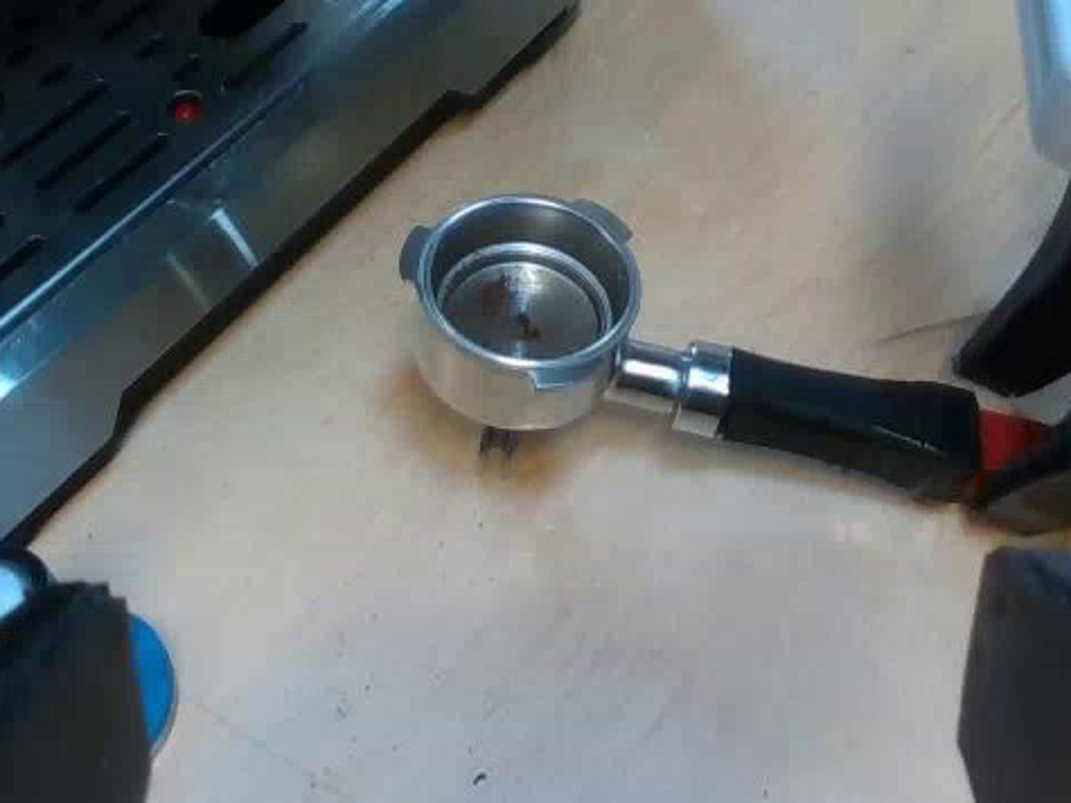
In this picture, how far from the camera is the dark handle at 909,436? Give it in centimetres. 37 centimetres
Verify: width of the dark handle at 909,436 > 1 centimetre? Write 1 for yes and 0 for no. 1
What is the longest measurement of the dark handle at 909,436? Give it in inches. 3 inches
